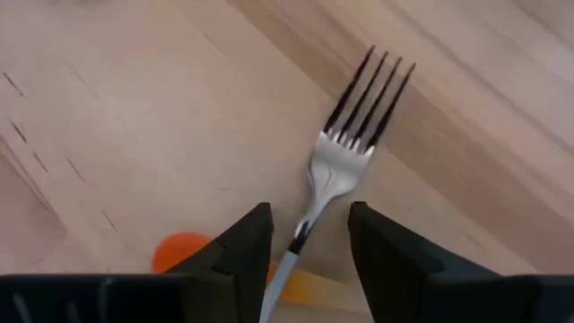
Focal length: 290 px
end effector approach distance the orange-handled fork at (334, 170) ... 0.9 cm
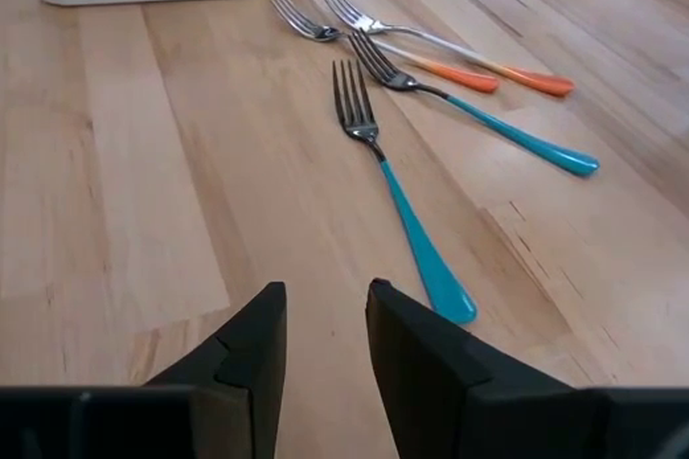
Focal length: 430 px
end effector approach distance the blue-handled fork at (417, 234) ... 10.3 cm
